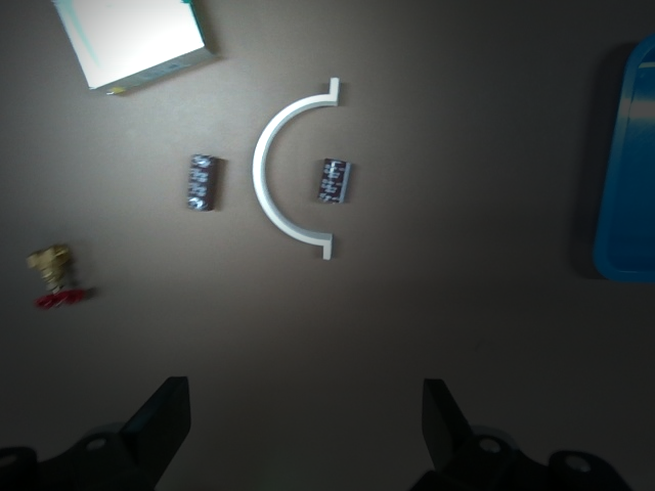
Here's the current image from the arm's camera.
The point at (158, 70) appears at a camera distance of 0.426 metres.
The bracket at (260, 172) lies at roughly 0.444 metres from the camera.
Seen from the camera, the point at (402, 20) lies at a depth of 0.427 metres.
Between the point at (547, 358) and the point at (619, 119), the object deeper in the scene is the point at (547, 358).
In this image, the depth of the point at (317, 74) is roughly 0.442 metres.
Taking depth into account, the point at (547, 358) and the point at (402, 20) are 0.446 metres apart.
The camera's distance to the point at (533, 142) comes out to 0.450 metres.
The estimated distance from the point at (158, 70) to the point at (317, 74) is 0.173 metres.
